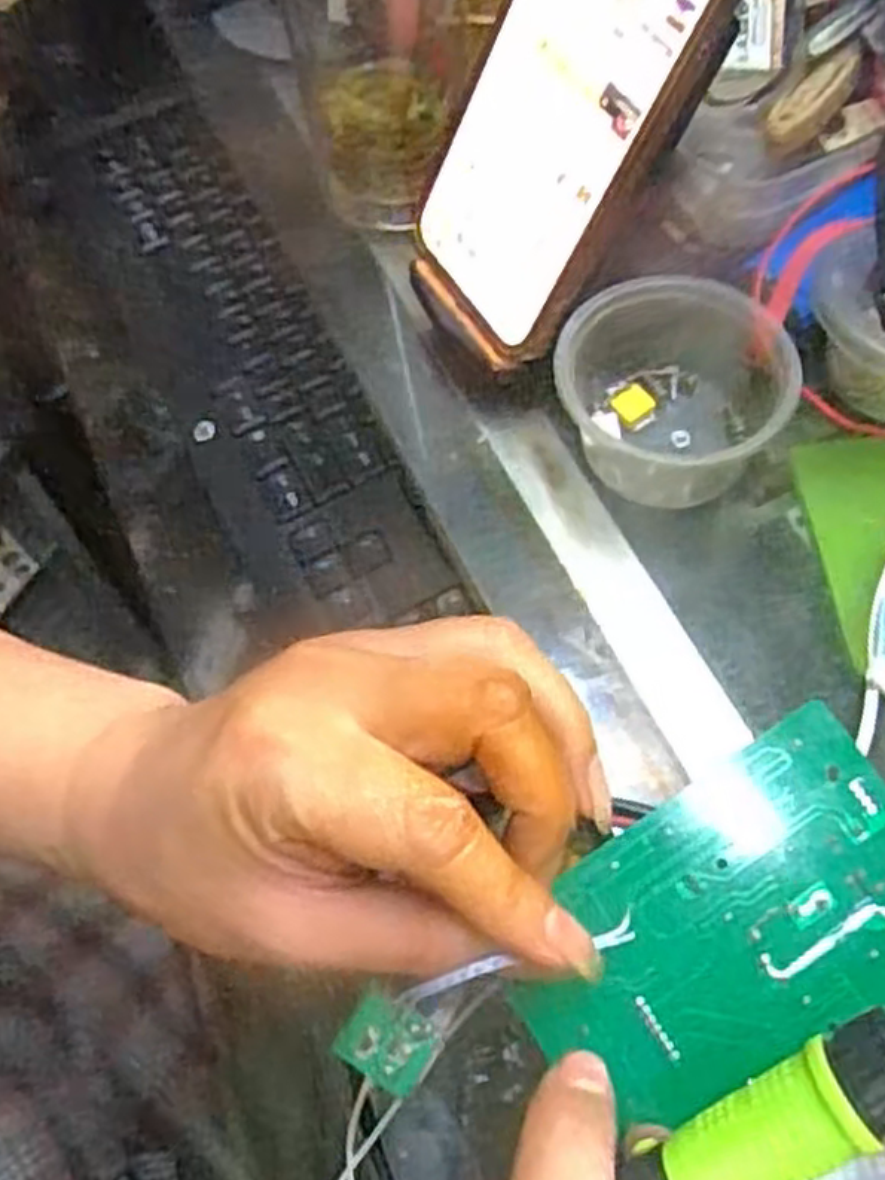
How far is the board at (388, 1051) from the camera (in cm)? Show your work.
Opposite edges: (436, 1009), (380, 1093)
Actual span ≈ 2.6 cm
Apparent span = √((436 − 380)² + (1093 − 1009)²) = 101 px
Focal length ≈ 1050 px
Distance from the camera = focal length × actual span ÷ apparent span = 1050 × 2.6 ÷ 101 = 27.0 cm
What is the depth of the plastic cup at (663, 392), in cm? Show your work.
Opposite edges: (554, 386), (803, 386)
Actual span ≈ 8.6 cm
Apparent span = 803 − 554 = 249 px
Distance from the camera = focal length × actual span ÷ apparent span = 1050 × 8.6 ÷ 249 = 36.3 cm
